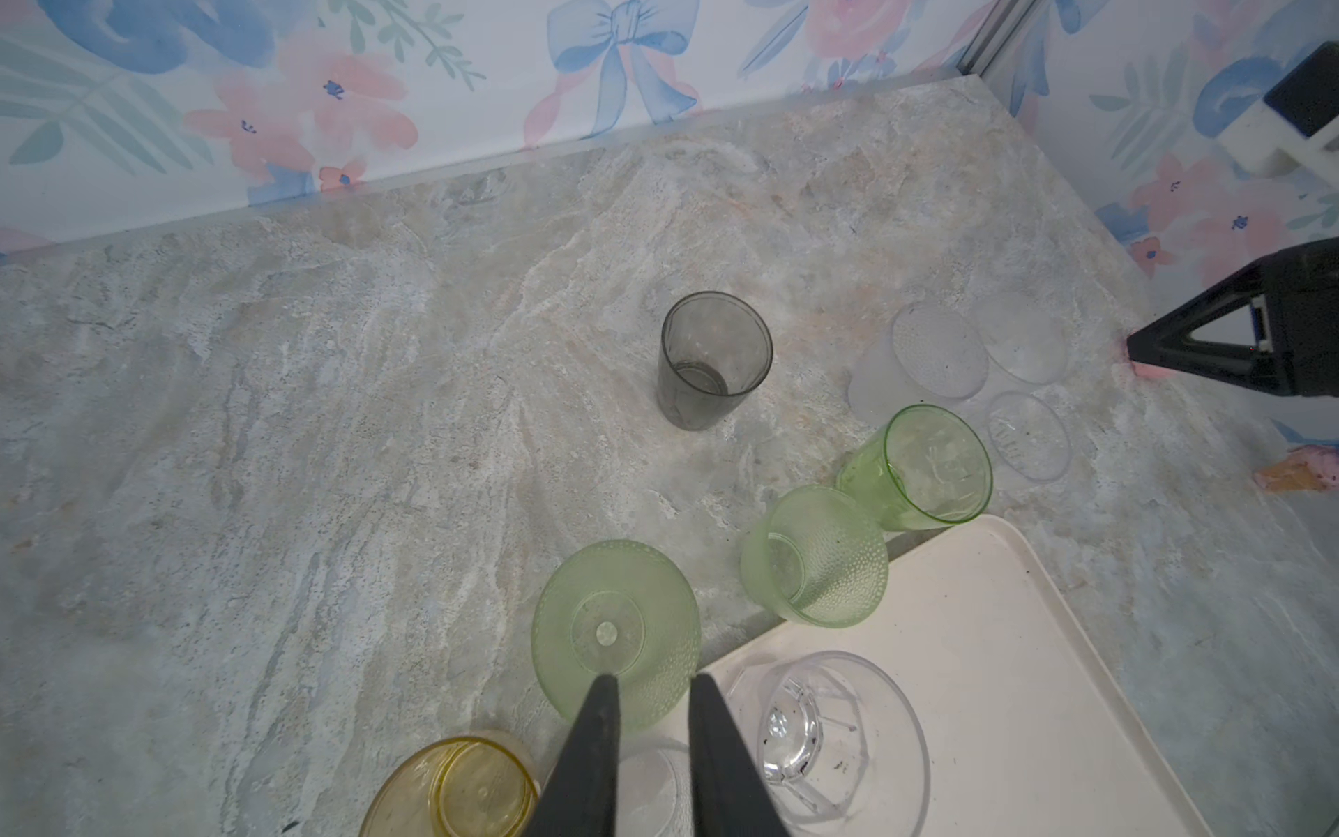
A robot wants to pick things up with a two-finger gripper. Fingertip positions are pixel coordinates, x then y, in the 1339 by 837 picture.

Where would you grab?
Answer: [[778, 485], [833, 640]]

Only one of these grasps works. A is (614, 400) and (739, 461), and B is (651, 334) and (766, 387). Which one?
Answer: B

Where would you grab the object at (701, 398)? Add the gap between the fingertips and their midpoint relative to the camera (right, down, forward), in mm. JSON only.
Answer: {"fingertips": [[649, 335], [764, 396]], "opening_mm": 90, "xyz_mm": [33, -40, 331]}

